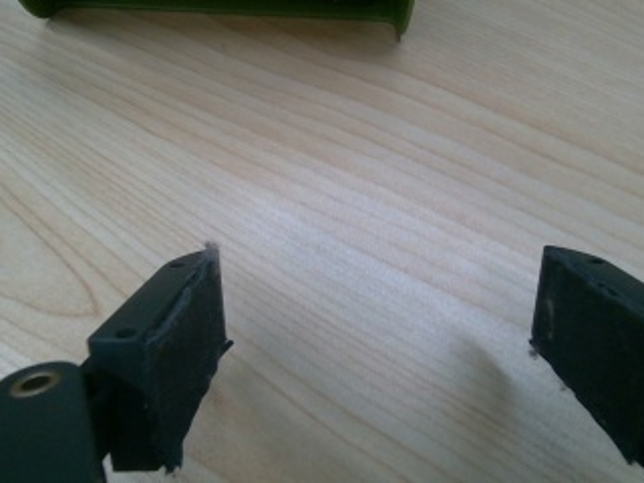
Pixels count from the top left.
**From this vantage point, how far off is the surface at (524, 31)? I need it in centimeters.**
18 cm

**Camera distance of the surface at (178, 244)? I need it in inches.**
5 in

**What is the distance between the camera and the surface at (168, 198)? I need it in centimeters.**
14 cm

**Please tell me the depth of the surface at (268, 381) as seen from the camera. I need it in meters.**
0.11 m

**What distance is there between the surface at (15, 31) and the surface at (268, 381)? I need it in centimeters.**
17 cm

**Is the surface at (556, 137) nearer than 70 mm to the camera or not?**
no

